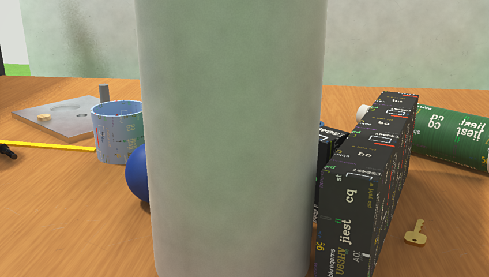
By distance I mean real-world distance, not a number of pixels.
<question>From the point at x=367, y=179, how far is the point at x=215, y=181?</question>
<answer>approximately 0.107 meters</answer>
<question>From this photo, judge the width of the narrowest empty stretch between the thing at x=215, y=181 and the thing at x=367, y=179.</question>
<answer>approximately 0.008 meters</answer>
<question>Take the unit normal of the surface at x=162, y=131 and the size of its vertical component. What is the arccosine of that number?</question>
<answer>approximately 90 deg</answer>
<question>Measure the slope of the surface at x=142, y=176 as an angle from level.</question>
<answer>approximately 76 deg</answer>
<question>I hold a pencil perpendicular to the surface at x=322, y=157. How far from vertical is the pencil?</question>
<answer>approximately 90 deg</answer>
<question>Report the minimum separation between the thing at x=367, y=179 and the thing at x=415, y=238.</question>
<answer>approximately 0.016 meters</answer>
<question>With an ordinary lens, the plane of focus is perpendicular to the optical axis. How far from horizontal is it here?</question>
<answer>approximately 70 deg</answer>
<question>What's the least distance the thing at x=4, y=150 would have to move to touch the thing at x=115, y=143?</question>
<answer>approximately 0.100 meters</answer>
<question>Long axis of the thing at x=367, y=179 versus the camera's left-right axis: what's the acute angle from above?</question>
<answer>approximately 65 deg</answer>
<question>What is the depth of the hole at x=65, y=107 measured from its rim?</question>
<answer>approximately 0.004 meters</answer>
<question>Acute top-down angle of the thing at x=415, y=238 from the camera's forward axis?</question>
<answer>approximately 27 deg</answer>
